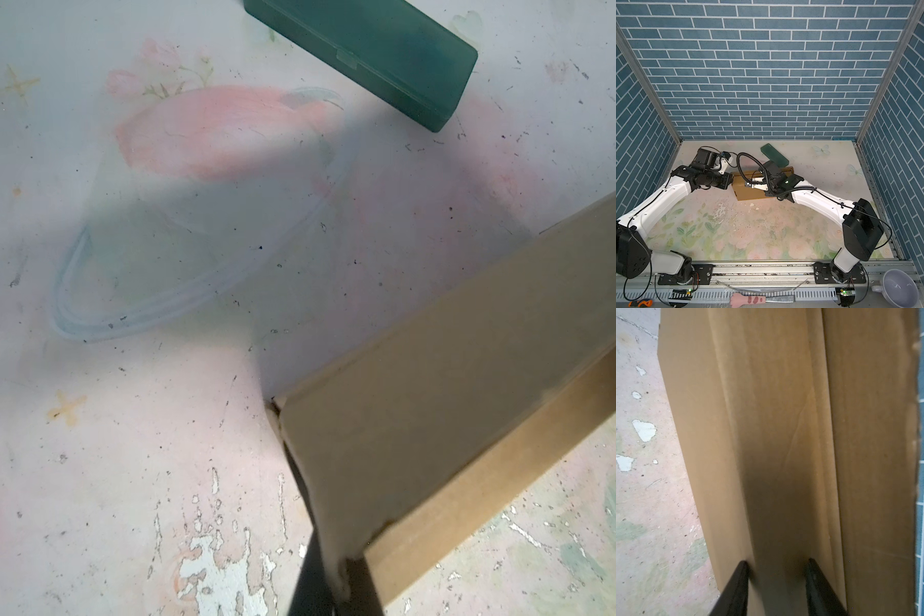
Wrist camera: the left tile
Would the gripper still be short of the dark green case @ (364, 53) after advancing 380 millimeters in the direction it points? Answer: no
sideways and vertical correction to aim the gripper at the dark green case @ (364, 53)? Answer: right: 32 millimeters; up: 155 millimeters
